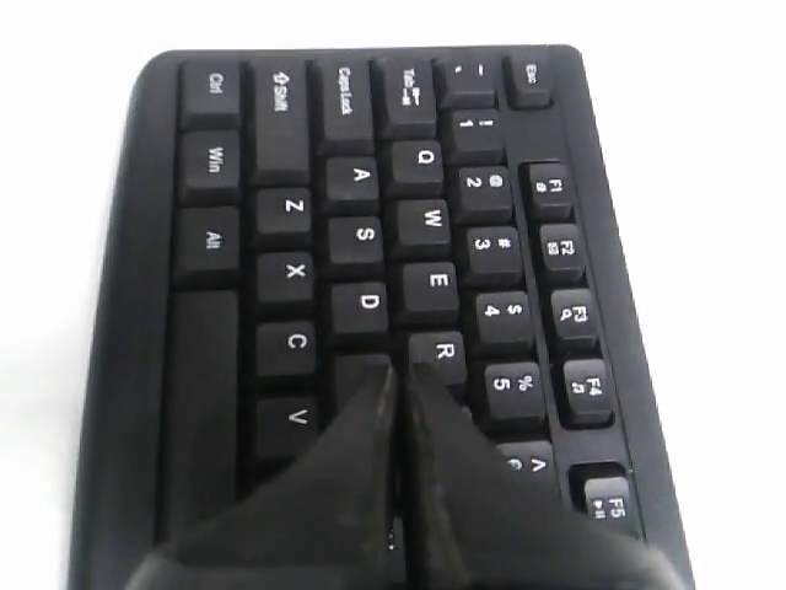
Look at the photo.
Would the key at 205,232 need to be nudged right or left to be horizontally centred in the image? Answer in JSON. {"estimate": "right"}
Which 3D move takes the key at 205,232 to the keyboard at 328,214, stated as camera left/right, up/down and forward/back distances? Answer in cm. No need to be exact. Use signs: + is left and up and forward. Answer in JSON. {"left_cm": -3, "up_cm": 1, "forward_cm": 1}
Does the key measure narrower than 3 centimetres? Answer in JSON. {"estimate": true}
